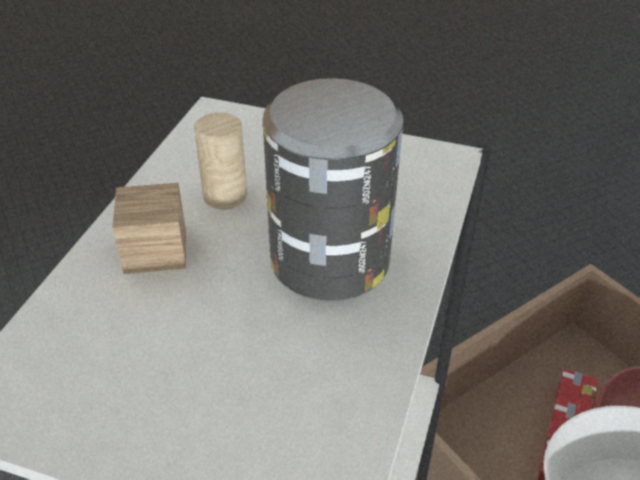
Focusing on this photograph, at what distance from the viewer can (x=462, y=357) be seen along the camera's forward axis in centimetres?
100.0

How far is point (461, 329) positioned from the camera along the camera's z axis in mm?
1173

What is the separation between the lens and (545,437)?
1.023 meters

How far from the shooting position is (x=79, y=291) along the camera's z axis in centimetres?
44.1

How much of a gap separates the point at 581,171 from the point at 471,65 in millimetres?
456

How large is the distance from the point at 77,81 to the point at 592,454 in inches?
54.58

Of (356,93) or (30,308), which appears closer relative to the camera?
(356,93)

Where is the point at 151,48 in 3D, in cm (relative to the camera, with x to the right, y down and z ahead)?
(-42.4, -48.2, 185.8)

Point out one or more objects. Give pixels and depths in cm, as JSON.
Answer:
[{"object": "block", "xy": [150, 228], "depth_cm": 43.1}]

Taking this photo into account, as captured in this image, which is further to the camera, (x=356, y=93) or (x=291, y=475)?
(x=356, y=93)

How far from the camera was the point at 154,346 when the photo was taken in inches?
16.13

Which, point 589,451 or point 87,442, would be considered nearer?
point 87,442

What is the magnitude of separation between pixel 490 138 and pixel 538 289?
0.445 metres

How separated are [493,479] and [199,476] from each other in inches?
28.22

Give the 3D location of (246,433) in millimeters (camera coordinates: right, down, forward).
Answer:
(-37, 97, 369)

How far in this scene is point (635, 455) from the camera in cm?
88.4

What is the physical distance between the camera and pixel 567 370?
1.064m

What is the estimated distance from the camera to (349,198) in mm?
380
